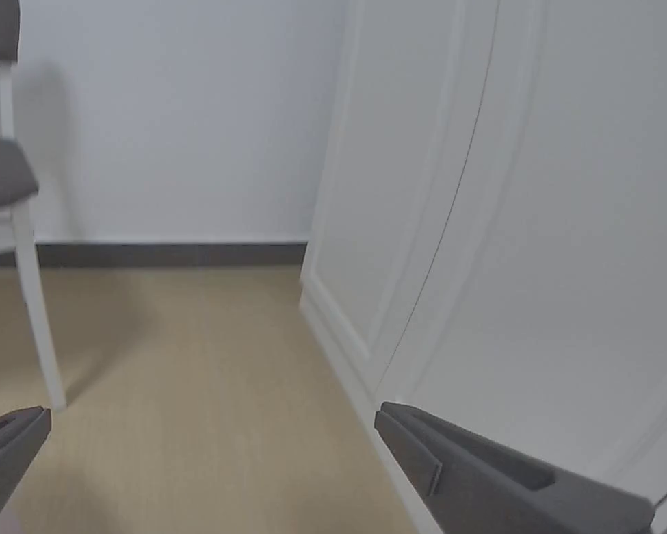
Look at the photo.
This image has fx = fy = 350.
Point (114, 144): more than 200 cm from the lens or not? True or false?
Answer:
False
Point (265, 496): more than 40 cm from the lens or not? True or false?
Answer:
True
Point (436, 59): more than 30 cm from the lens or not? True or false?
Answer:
True
